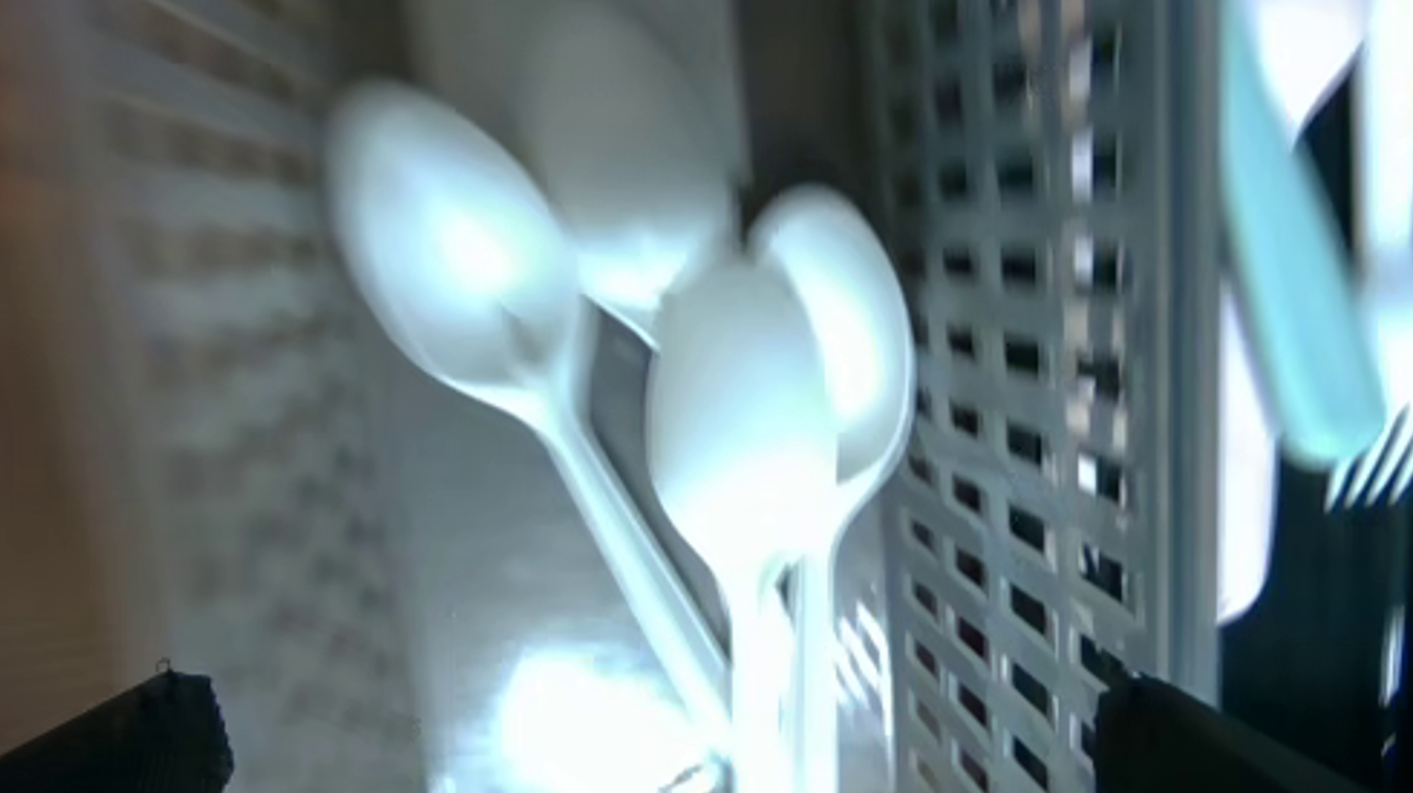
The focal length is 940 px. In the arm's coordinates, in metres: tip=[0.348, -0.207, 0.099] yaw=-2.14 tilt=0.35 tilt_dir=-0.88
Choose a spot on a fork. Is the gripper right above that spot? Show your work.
Fork: at (1411, 292)
Going straight down, the gripper lands at: (587, 497)
Gap right in the image ≈ 0.171 m
Gap up in the image ≈ 0.046 m
Image right, in the arm's axes = (cos(yaw), sin(yaw)) = (cos(-2.14), sin(-2.14)) = (-0.539, -0.842)
Image up, in the arm's axes = (-sin(yaw), cos(yaw)) = (0.842, -0.539)
Move = gap right * image right + gap up * image up = 0.171 * (-0.539, -0.842) + 0.046 * (0.842, -0.539) = (-0.053, -0.169) m
Target = tip + move = (0.348, -0.207) + (-0.053, -0.169) = (0.295, -0.376) m
Distance to move = sqrt((-0.053)^2 + (-0.169)^2) = 0.177 m
Lined up (within 0.02 m)? 0.177 >= 0.02, so no
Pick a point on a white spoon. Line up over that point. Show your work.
White spoon: at (817, 240)
Going straight down, the gripper lands at: (587, 497)
Gap right in the image ≈ 0.041 m
Gap up in the image ≈ 0.053 m
Image right, in the arm's axes = (cos(yaw), sin(yaw)) = (cos(-2.14), sin(-2.14)) = (-0.539, -0.842)
Image up, in the arm's axes = (-sin(yaw), cos(yaw)) = (0.842, -0.539)
Move = gap right * image right + gap up * image up = 0.041 * (-0.539, -0.842) + 0.053 * (0.842, -0.539) = (0.023, -0.063) m
Target = tip + move = (0.348, -0.207) + (0.023, -0.063) = (0.371, -0.270) m
Distance to move = sqrt(0.023^2 + (-0.063)^2) = 0.067 m
Already lined up (within 0.02 m)? 0.067 >= 0.02, so no
